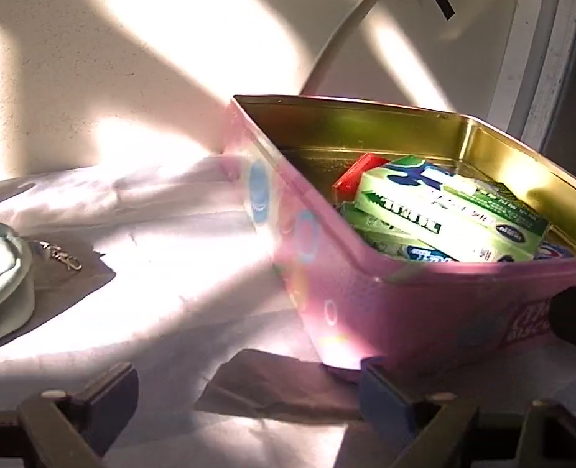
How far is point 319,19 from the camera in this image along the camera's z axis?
18.25 inches

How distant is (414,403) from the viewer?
111 mm

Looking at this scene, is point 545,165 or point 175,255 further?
point 545,165

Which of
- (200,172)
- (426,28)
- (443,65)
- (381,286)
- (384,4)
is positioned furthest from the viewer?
(443,65)

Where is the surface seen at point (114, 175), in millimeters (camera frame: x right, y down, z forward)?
(-154, -54, 395)

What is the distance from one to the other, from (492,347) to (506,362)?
0.074 feet

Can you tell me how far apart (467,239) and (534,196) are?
252 mm

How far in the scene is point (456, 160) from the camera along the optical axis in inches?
21.80

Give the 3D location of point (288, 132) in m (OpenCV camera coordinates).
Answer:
(0.002, -0.106, 0.475)

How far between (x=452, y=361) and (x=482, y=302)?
41mm

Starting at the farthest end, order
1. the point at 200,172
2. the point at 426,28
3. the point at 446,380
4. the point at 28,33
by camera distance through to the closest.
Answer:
the point at 426,28, the point at 200,172, the point at 28,33, the point at 446,380

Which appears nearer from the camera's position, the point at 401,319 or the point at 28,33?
the point at 401,319

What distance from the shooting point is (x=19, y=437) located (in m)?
0.080

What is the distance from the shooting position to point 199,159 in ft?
1.508

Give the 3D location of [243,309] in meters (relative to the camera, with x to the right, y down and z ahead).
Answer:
(-0.025, 0.043, 0.261)

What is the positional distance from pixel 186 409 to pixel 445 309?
128 mm

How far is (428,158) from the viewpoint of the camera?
21.45 inches

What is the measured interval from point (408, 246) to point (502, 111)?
0.508 m

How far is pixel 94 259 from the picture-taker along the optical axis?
277 millimetres

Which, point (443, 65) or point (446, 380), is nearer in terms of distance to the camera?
point (446, 380)

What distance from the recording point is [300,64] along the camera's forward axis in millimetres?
482

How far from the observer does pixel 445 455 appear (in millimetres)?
74

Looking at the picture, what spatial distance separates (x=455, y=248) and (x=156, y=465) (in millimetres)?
204
